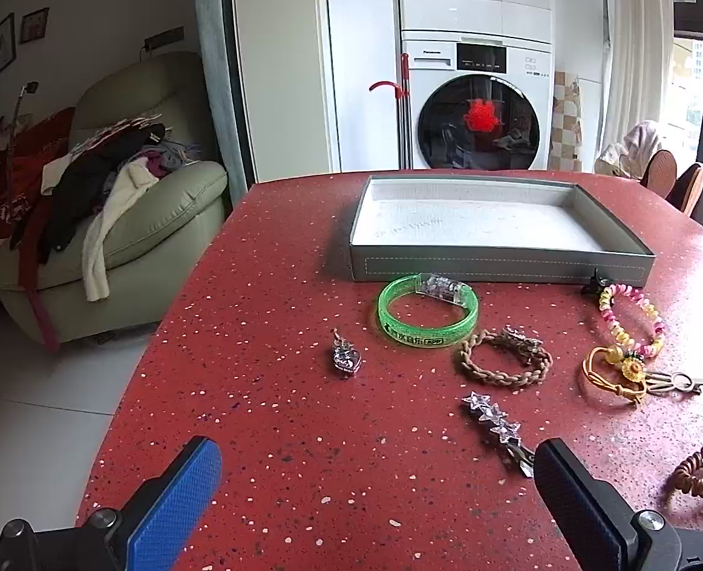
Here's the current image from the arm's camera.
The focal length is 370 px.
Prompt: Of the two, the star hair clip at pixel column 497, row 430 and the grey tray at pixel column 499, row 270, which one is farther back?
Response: The grey tray

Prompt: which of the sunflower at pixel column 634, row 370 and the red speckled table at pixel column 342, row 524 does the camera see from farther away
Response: The sunflower

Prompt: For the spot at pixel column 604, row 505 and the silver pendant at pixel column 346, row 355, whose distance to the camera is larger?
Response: The silver pendant at pixel column 346, row 355

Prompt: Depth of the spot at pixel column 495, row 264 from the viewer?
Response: 294 millimeters

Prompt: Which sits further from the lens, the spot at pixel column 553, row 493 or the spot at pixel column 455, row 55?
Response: The spot at pixel column 455, row 55

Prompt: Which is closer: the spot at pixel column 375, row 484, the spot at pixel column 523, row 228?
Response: The spot at pixel column 375, row 484

